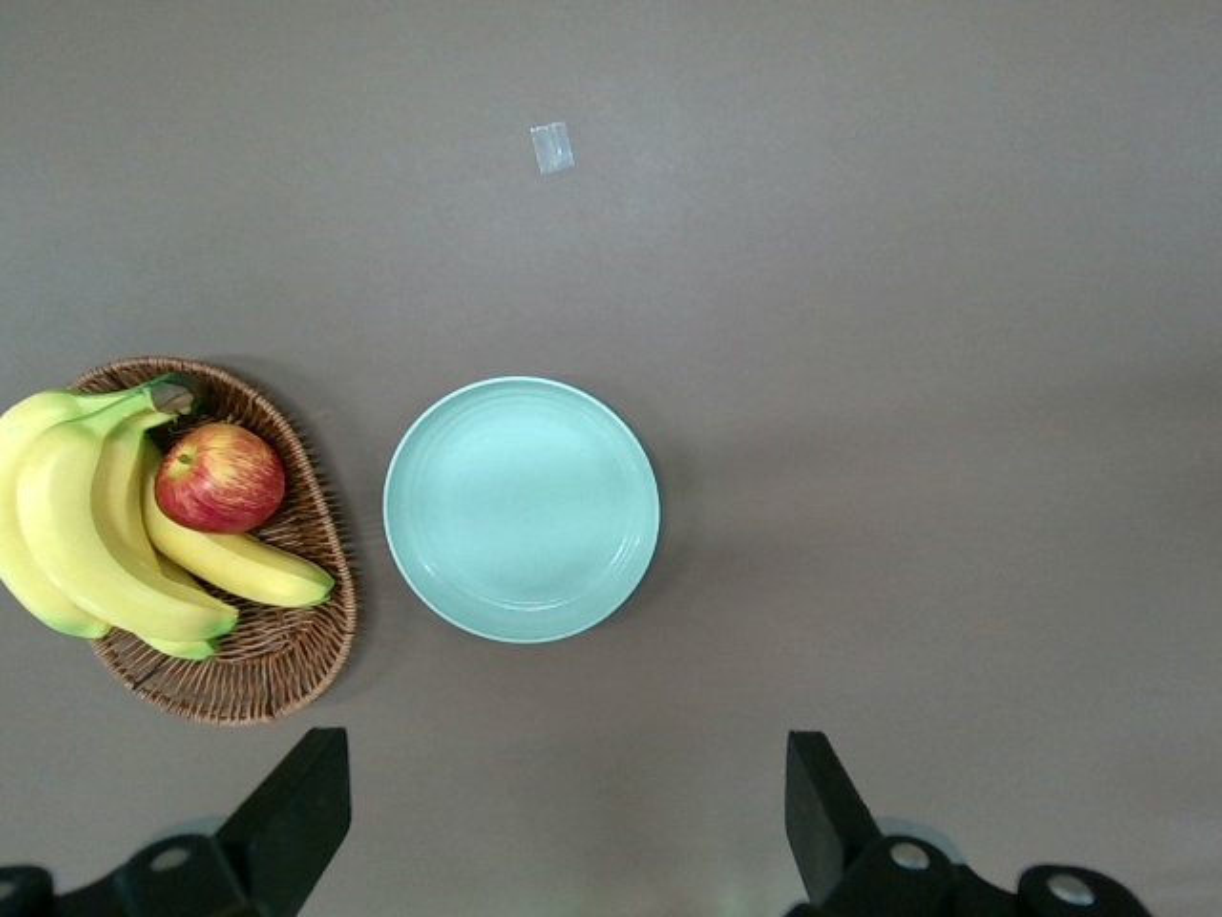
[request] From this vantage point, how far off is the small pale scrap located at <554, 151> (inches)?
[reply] roughly 19.8 in
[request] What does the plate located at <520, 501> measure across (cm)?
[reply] roughly 19.8 cm
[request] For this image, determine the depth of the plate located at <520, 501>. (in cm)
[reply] roughly 55.2 cm
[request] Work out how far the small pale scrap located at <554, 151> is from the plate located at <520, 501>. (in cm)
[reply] roughly 24.7 cm
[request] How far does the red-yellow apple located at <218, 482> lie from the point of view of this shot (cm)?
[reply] roughly 47.2 cm
